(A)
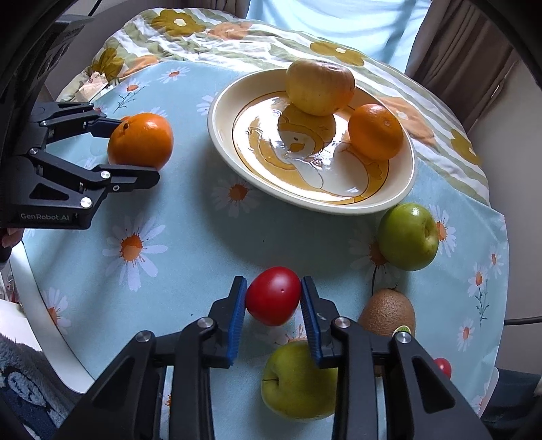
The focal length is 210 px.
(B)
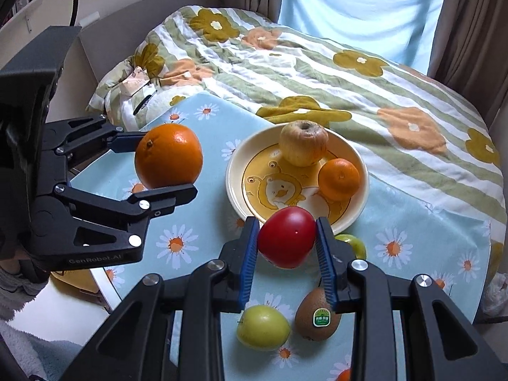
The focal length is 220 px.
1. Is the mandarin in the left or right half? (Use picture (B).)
Left
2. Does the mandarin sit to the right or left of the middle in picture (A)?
Left
